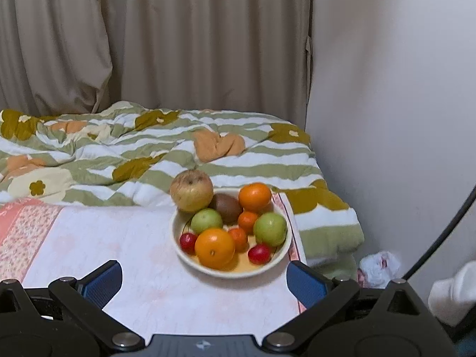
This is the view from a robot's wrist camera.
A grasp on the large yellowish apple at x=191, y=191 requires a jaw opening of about 7 centimeters.
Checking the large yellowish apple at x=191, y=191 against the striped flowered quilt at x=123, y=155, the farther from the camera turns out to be the striped flowered quilt.
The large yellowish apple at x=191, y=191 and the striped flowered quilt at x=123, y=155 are 72 centimeters apart.
